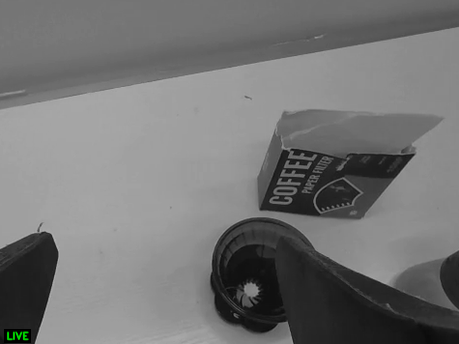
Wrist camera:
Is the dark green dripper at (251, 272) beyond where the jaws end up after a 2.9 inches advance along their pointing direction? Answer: yep
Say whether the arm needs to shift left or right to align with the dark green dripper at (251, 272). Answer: right
